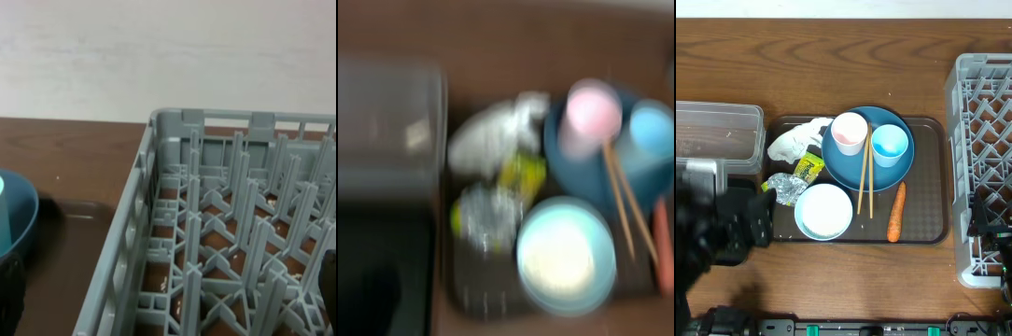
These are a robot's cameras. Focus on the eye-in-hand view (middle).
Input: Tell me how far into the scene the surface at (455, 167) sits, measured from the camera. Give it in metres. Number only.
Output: 0.423
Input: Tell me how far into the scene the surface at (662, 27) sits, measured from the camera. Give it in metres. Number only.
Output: 0.618
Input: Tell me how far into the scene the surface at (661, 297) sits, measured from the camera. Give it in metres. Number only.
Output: 0.384
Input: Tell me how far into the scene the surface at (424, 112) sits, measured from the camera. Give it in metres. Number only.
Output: 0.453
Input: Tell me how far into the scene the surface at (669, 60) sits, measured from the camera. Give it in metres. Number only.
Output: 0.578
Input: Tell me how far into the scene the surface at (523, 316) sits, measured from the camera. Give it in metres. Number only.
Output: 0.358
